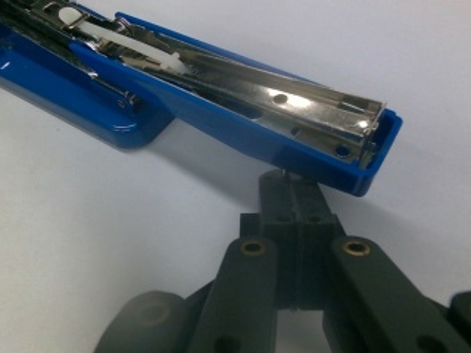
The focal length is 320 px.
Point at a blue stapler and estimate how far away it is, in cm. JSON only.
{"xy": [137, 77], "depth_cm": 10.7}
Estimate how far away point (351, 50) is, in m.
0.160
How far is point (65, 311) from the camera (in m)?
0.098
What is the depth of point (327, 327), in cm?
7.5
